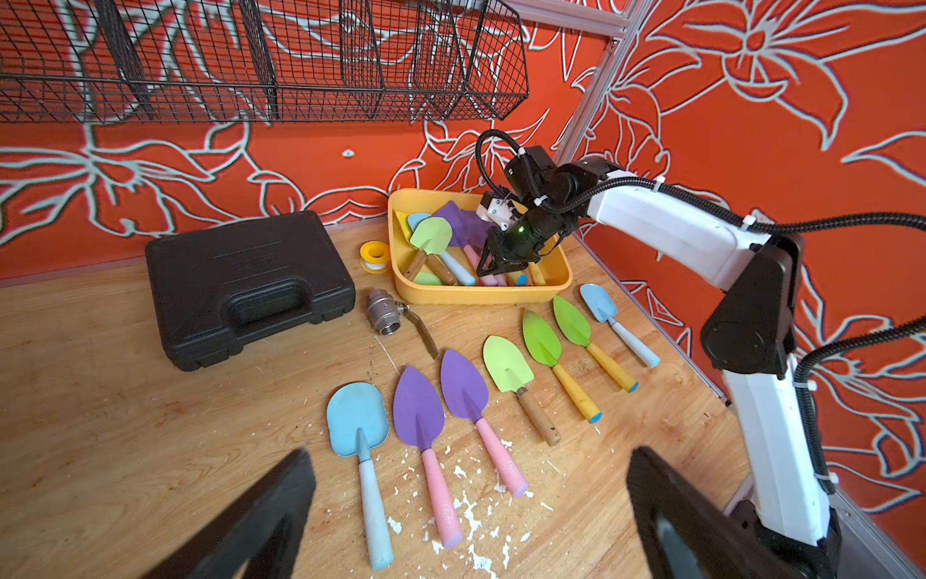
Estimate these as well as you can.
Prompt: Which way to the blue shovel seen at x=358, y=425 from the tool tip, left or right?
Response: Left

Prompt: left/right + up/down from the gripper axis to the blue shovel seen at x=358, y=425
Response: Left 0.15 metres, down 0.27 metres

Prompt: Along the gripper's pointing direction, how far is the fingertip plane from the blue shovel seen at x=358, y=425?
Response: 0.25 metres

